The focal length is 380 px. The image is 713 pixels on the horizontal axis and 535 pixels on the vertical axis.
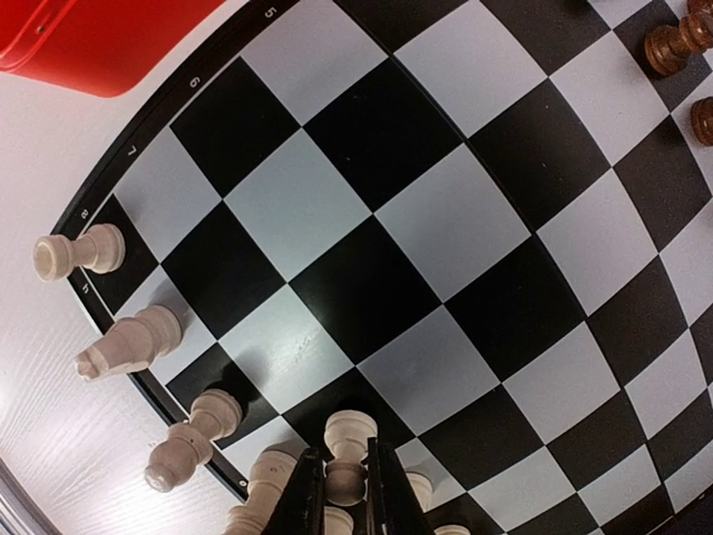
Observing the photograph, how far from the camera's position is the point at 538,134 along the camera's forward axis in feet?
0.30

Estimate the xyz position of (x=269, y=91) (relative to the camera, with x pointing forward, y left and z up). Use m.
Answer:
(0.101, 0.023, 0.051)

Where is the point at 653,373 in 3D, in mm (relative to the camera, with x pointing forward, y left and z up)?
(98, -103, -36)

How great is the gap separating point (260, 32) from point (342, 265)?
0.07 meters

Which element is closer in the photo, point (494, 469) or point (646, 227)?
point (646, 227)

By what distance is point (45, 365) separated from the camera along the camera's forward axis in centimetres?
15.5

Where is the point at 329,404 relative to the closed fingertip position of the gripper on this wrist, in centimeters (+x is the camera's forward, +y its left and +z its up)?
(2.1, 0.5, 1.0)

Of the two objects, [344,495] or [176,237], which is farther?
[176,237]

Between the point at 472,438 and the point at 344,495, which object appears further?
the point at 472,438

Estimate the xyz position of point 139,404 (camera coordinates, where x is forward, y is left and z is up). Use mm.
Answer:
(146, 93, -61)

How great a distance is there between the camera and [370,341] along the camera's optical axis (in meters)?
0.11

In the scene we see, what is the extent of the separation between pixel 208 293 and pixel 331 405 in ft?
0.17

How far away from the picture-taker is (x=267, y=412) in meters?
0.12

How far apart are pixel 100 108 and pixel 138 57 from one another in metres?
0.03

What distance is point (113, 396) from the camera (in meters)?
0.15

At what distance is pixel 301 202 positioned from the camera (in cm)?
10.5

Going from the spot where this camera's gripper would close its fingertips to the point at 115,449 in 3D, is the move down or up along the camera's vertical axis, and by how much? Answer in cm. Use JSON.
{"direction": "down", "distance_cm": 4.1}

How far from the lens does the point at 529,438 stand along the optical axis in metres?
0.11

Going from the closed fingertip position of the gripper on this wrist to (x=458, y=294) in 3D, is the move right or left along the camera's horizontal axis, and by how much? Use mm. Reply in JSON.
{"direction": "right", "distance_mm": 31}

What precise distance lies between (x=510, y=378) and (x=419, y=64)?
0.10 meters

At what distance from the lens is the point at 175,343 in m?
0.12

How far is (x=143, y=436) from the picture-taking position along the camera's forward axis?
150mm

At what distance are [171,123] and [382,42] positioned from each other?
0.227 feet

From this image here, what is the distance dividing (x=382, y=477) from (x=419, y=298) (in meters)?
0.05

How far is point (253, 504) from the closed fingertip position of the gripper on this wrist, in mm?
34
